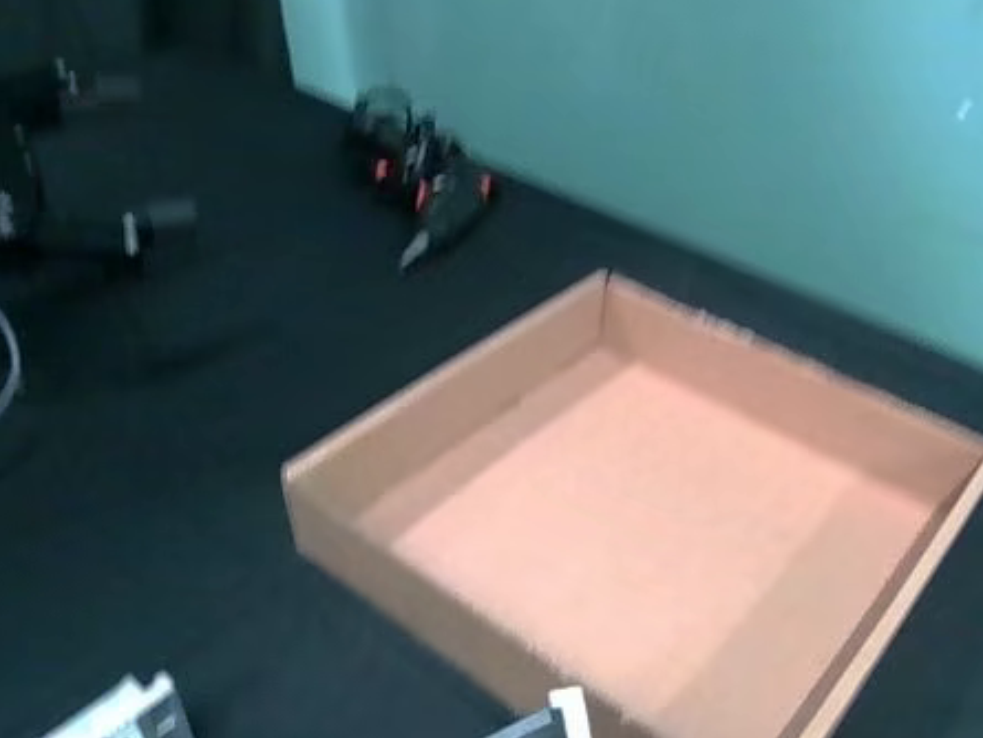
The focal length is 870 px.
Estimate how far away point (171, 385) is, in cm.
41.5
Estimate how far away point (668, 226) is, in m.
0.896
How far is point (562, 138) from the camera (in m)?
0.936
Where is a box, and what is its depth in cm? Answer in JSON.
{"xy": [630, 502], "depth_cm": 36.8}
